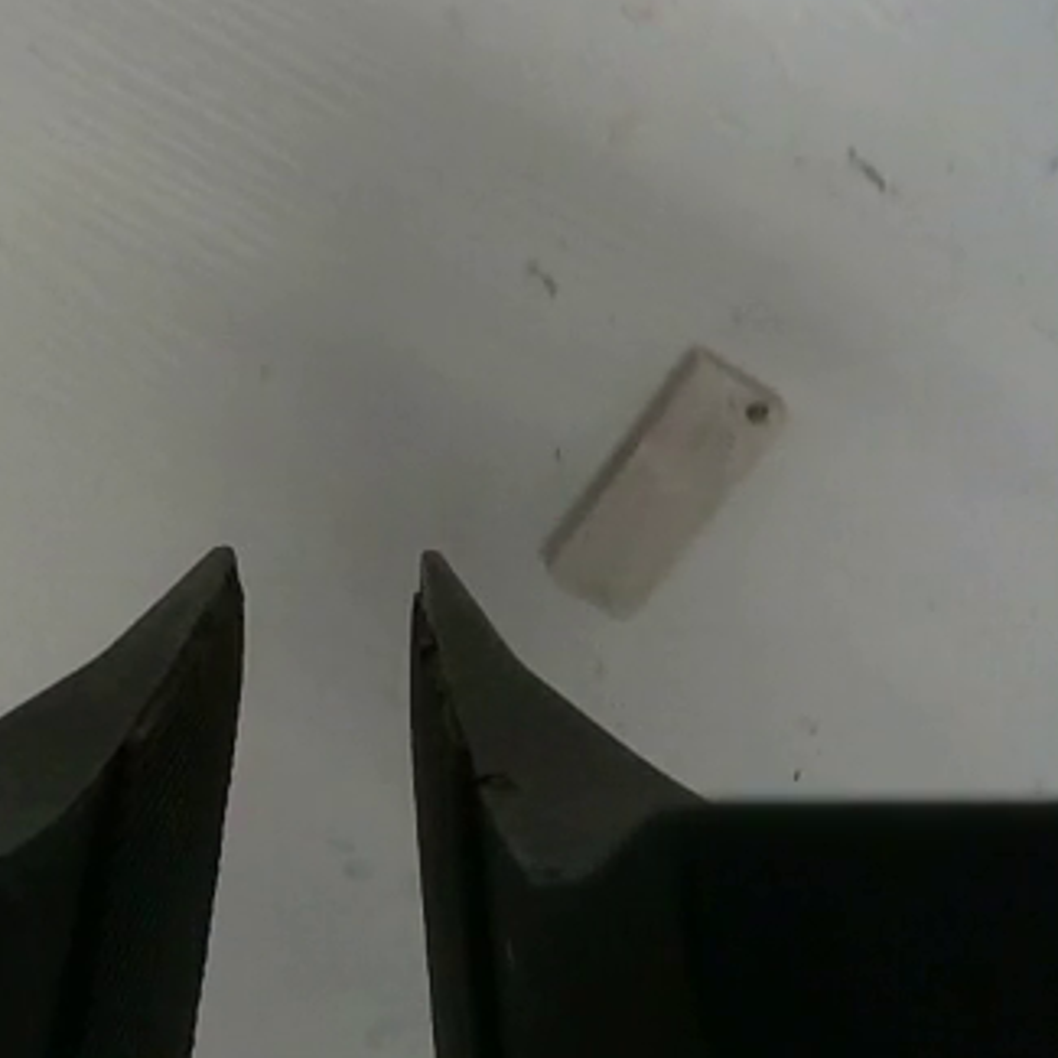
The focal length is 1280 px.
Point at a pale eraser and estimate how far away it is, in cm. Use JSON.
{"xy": [714, 418], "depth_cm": 23.9}
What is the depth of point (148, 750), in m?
0.090
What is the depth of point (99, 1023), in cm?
7.5
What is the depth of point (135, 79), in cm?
24.0
